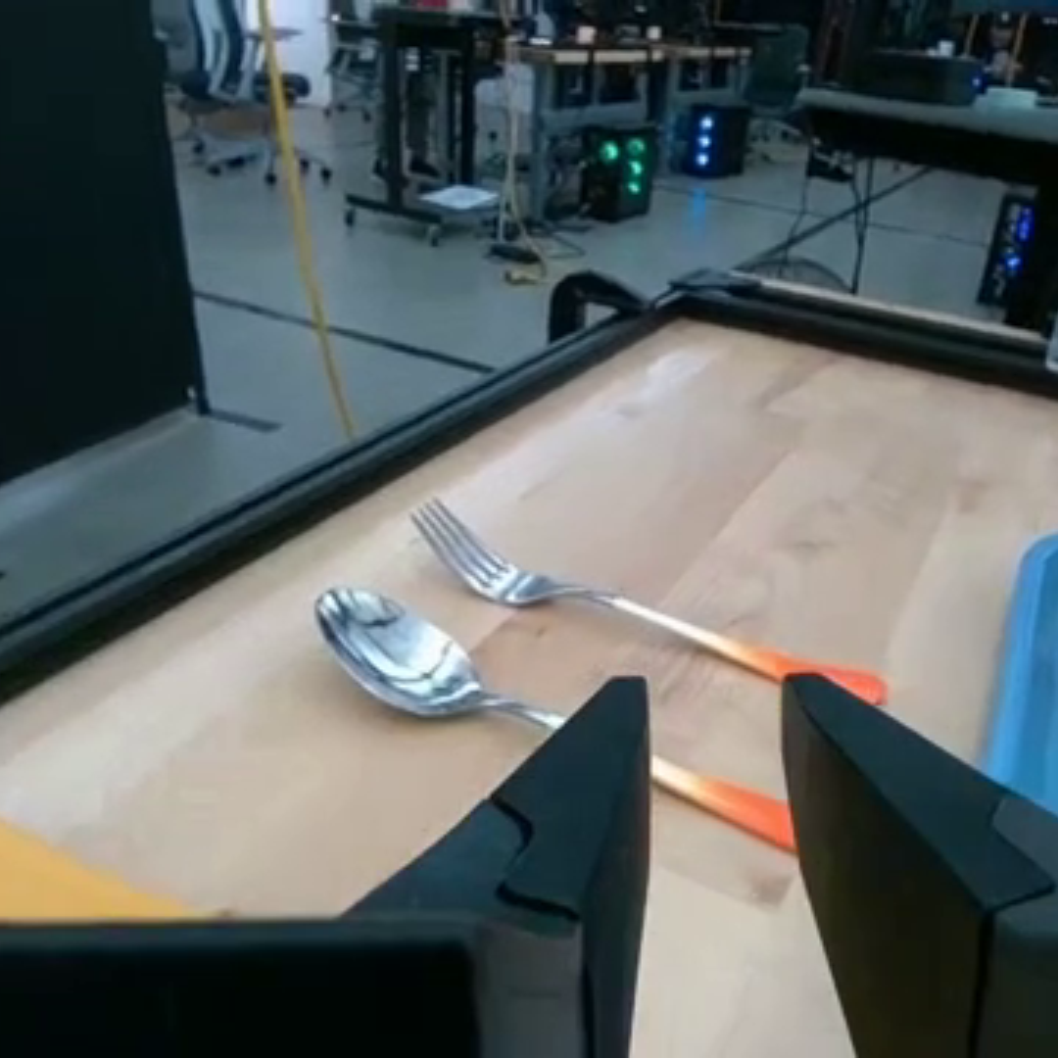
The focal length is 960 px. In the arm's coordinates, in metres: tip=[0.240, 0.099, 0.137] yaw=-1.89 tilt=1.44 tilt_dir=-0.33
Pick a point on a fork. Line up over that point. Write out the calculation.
Fork: at (489, 574)
Where the gripper would land: below the picture
Gap right in the picture ≈ -0.056 m
Gap up in the picture ≈ 0.267 m
Picture right, in the arm's axes = (cos(yaw), sin(yaw)) = (cos(-1.89), sin(-1.89)) = (-0.314, -0.949)
Picture up, in the arm's axes = (-sin(yaw), cos(yaw)) = (0.949, -0.314)
Move = gap right × picture right + gap up × picture up = -0.056 × (-0.314, -0.949) + 0.267 × (0.949, -0.314) = (0.271, -0.031) m
Goal = tip + move = (0.240, 0.099) + (0.271, -0.031) = (0.511, 0.068) m
Length of the move = √(0.271² + (-0.031)²) = 0.273 m
Lined up before the move (within 0.02 m)? 0.273 ≥ 0.02, so no
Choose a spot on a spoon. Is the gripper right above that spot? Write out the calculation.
Spoon: at (407, 659)
Where the gripper would land: below the picture
Gap right in the picture ≈ -0.074 m
Gap up in the picture ≈ 0.185 m
Picture right, in the arm's axes = (cos(yaw), sin(yaw)) = (cos(-1.89), sin(-1.89)) = (-0.314, -0.949)
Picture up, in the arm's axes = (-sin(yaw), cos(yaw)) = (0.949, -0.314)
Move = gap right × picture right + gap up × picture up = -0.074 × (-0.314, -0.949) + 0.185 × (0.949, -0.314) = (0.199, 0.012) m
Goal = tip + move = (0.240, 0.099) + (0.199, 0.012) = (0.439, 0.111) m
Length of the move = √(0.199² + 0.012²) = 0.199 m
Lined up (within 0.02 m)? 0.199 ≥ 0.02, so no
